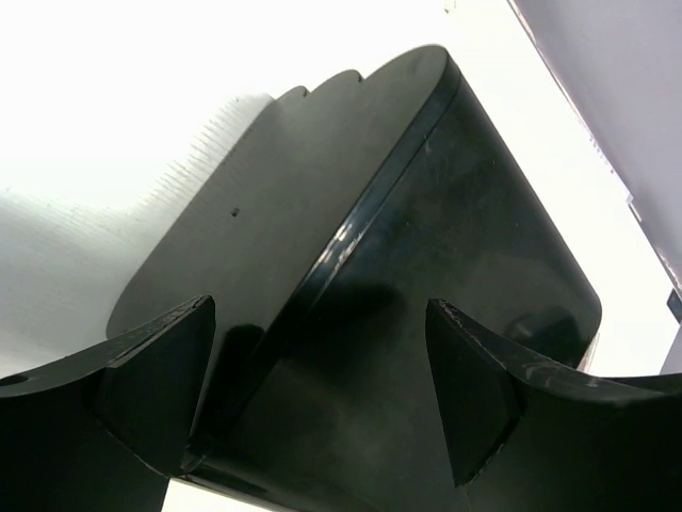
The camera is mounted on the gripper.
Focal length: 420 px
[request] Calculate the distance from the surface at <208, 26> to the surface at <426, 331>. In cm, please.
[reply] approximately 24.8 cm
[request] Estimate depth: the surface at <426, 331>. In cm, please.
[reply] approximately 14.7 cm
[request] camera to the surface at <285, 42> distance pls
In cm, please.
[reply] approximately 30.2 cm
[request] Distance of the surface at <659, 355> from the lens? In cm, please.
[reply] approximately 79.9 cm
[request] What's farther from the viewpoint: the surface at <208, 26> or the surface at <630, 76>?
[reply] the surface at <630, 76>
